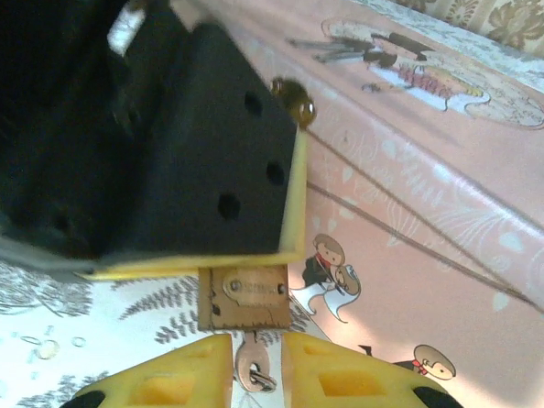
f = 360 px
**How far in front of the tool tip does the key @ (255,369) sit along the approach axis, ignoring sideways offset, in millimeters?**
Still 9 mm.

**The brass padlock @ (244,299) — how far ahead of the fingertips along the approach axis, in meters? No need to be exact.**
Roughly 0.01 m.

